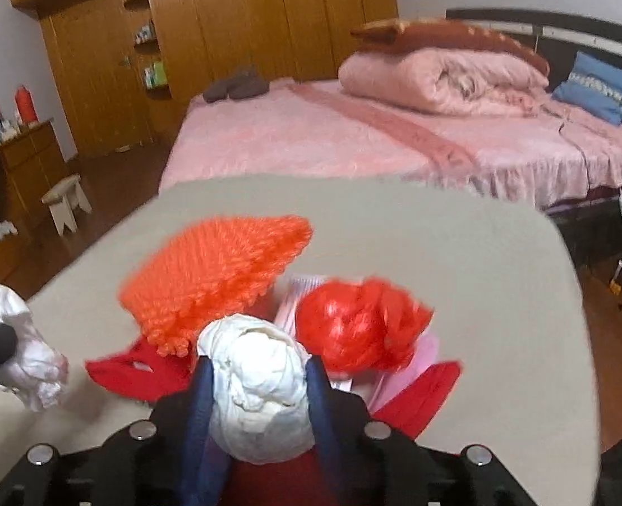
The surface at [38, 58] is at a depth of 228 cm.
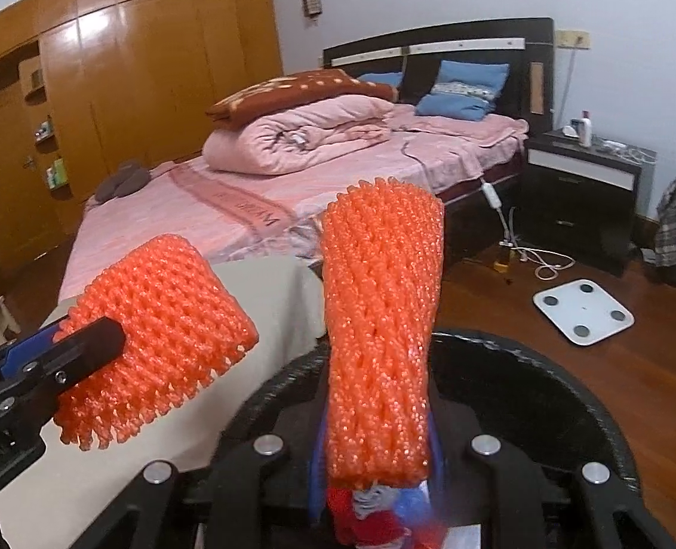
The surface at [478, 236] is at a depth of 141 cm.
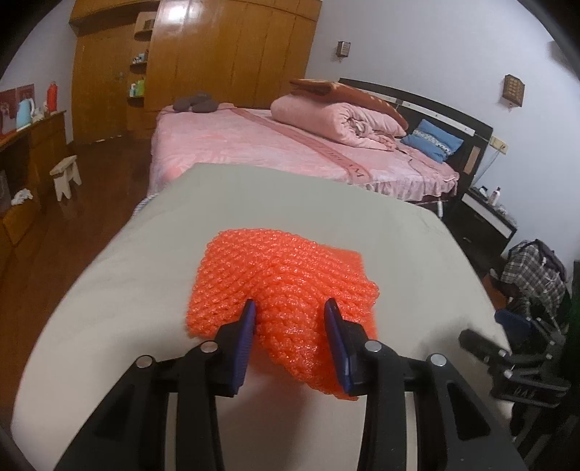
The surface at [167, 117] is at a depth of 119 cm.
